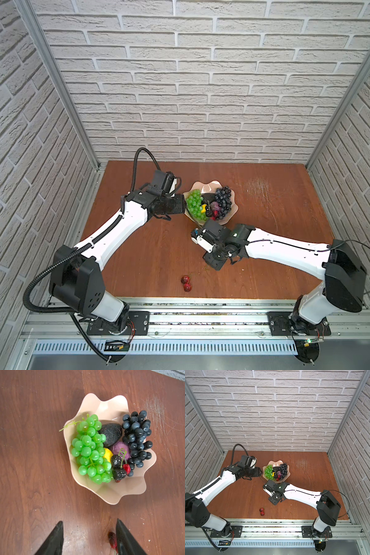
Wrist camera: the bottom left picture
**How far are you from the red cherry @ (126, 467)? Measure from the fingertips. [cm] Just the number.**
18.3

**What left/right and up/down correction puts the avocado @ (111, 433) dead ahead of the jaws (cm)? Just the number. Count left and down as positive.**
-5.4, -3.8

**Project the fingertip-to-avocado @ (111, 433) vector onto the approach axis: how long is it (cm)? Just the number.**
19.3

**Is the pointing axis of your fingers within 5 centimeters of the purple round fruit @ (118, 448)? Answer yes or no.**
no

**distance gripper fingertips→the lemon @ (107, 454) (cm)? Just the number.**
17.5

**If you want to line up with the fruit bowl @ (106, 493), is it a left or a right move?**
right

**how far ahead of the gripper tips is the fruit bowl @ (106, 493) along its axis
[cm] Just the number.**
12.7

